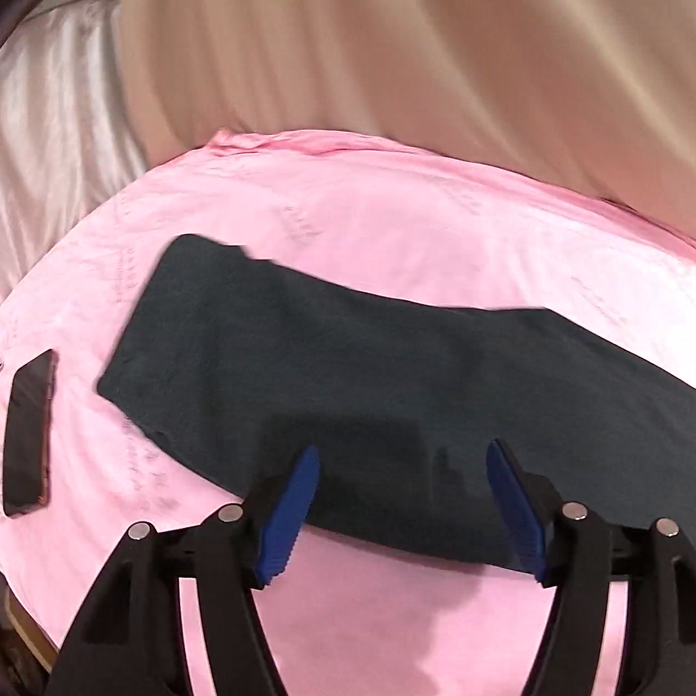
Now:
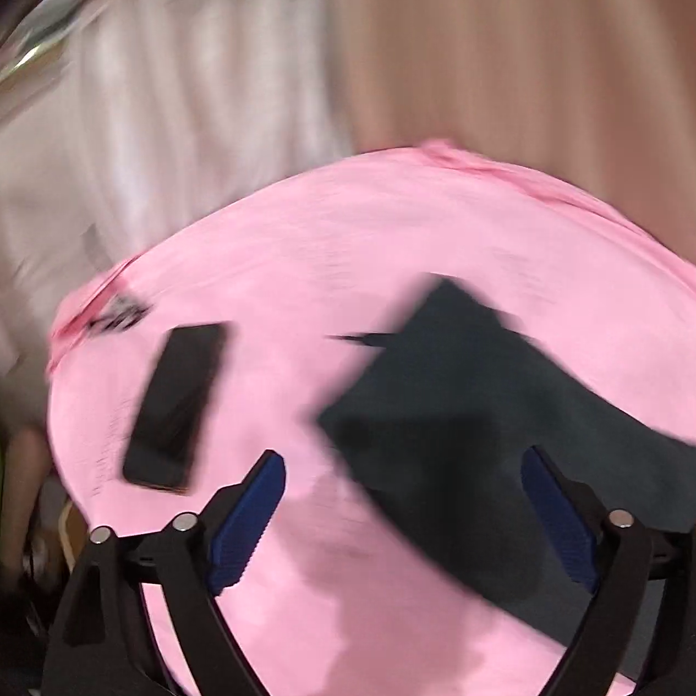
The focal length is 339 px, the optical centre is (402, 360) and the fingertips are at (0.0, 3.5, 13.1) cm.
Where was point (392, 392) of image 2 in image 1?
[145, 339]
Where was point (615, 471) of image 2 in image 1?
[394, 352]
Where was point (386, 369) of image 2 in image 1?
[138, 322]
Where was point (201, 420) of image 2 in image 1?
[48, 436]
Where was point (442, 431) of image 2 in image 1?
[200, 362]
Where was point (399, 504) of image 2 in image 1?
[182, 441]
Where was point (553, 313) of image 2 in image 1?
[320, 242]
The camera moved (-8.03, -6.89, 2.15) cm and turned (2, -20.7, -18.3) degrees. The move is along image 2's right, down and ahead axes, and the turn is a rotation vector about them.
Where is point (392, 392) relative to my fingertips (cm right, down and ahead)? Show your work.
In image 1: (145, 339)
Lens distortion: too large to triangulate
Estimated depth ≈ 23.0 cm
Right of the camera = (x - centre x) · depth / focal length = (392 - 402) · 23.0 / 339 = -0.7 cm
Down from the camera = (y - centre y) · depth / focal length = (392 - 360) · 23.0 / 339 = 2.2 cm
From the fingertips = (right, down, depth) - fingertips = (-0.7, 2.2, 23.0) - (0.0, 3.5, 13.1) = (-0.7, -1.3, 9.9) cm
If I closed now, would that point be between the fingertips? no
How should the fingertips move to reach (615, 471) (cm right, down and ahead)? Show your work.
In image 1: (394, 352)
Lens distortion: too large to triangulate
Estimated depth ≈ 21.0 cm
Right of the camera ≈ 16.2 cm
Down from the camera ≈ 8.5 cm
From the fingertips = (right, down, depth) - fingertips = (16.2, 8.5, 21.0) - (0.0, 3.5, 13.1) = (16.2, 5.0, 7.9) cm
If I closed now, would that point be between the fingertips? no
